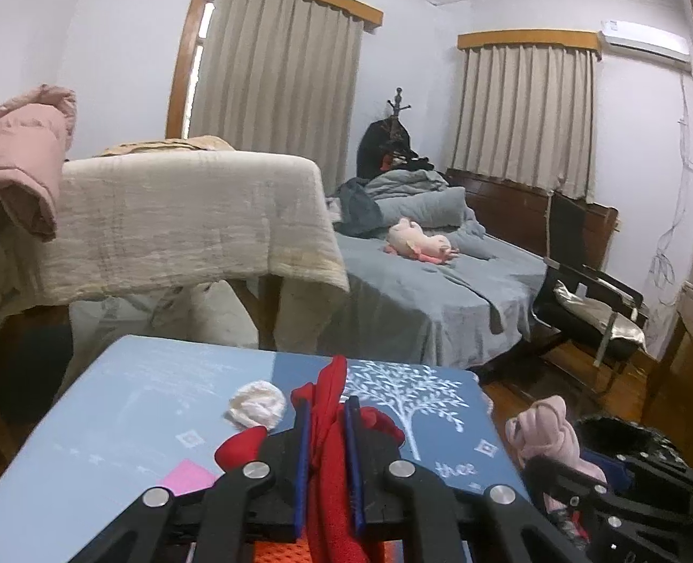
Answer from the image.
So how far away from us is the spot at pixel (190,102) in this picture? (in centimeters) 204.3
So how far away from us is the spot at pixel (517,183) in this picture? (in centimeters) 251.6
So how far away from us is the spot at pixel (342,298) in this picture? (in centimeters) 75.3
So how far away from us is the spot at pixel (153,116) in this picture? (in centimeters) 192.9
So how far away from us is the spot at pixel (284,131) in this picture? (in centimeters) 253.7
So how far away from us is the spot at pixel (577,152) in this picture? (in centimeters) 201.2
